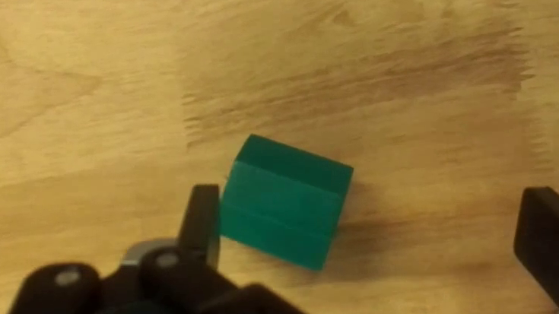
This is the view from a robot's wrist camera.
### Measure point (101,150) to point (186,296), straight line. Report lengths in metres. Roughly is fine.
0.14

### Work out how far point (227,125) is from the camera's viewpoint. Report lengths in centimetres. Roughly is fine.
22

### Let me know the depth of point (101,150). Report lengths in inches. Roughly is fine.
9

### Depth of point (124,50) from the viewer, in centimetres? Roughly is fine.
23

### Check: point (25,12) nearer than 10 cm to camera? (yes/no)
no

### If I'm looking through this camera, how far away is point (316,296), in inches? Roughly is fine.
8

